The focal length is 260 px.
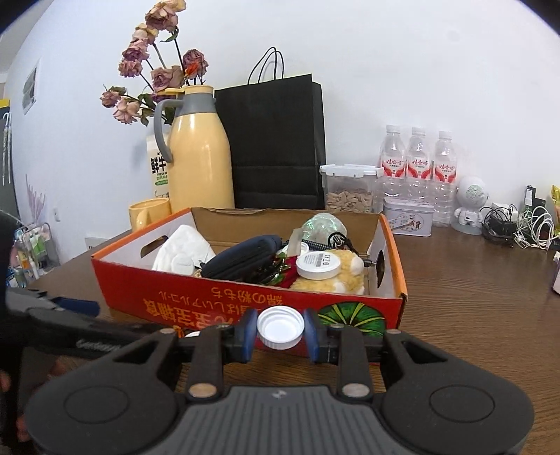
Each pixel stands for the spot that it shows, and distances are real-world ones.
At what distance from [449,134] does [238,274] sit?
22.26 inches

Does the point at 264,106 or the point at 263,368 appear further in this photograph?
the point at 264,106

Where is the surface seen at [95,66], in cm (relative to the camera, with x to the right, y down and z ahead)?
(-82.7, -83.3, 70.4)

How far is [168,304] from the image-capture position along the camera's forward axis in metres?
0.227

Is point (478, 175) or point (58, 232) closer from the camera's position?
point (478, 175)

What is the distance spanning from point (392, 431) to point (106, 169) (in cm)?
119.0

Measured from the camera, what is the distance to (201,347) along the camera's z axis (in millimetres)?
78

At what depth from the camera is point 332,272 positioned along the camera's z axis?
0.220 metres

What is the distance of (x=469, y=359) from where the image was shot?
0.176 meters

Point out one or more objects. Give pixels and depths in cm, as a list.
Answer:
- red cardboard box (244, 298): 19.5 cm

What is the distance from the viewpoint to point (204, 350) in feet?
0.248

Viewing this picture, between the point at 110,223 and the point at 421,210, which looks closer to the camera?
the point at 421,210

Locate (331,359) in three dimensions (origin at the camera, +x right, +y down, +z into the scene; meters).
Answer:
(0.019, 0.040, 0.090)

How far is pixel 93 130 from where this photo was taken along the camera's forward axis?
826mm

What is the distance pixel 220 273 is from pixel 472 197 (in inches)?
21.83

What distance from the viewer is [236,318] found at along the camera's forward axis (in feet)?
0.679

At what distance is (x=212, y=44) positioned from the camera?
560mm

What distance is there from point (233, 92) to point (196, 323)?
1.731ft
